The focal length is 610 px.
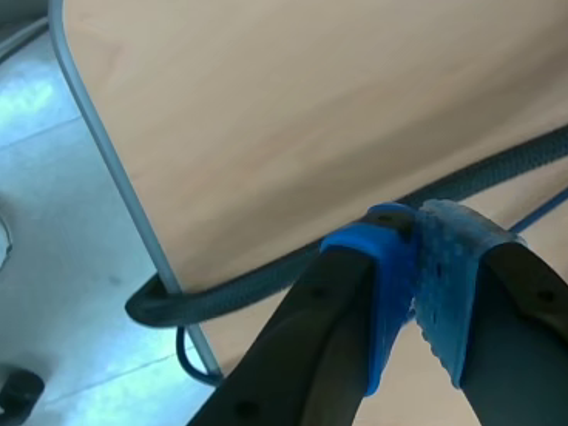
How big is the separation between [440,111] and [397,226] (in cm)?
19.2

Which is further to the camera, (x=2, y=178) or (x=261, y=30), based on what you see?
(x=2, y=178)

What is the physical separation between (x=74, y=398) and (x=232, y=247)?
3.434 feet

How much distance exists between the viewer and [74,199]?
44.01 inches

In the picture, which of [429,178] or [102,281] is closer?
[429,178]

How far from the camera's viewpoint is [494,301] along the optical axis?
0.094 metres

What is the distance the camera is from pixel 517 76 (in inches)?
11.33

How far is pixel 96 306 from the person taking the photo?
117.4 centimetres

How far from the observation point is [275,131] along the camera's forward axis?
11.72 inches

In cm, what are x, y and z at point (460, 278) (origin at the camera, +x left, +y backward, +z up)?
(-3.1, -10.5, -1.2)

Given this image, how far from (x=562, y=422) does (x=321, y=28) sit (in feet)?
0.781

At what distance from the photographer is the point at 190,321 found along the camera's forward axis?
310 mm

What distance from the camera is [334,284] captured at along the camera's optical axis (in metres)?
0.095

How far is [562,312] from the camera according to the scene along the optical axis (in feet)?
0.269

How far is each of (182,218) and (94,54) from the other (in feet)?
0.284

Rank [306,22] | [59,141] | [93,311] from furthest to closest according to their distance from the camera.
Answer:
1. [93,311]
2. [59,141]
3. [306,22]

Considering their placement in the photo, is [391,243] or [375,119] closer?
[391,243]

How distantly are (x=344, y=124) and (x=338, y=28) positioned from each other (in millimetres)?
45

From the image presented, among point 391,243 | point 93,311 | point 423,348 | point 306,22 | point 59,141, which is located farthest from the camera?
point 93,311

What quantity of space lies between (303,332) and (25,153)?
1.113 m

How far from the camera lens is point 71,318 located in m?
1.183

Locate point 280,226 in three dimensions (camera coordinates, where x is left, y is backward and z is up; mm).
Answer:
(1, -310, -7)

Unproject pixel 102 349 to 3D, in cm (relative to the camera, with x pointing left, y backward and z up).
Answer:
(33.9, -120.0, -25.9)
